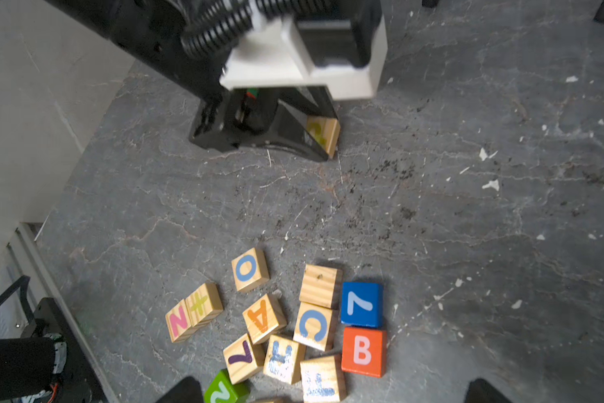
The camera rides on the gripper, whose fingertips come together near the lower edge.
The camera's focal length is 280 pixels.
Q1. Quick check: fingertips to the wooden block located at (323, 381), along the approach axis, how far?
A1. It's 7.5 cm.

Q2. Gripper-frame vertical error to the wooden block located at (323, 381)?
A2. Move 9.7 cm down.

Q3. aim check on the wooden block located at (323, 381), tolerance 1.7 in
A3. no

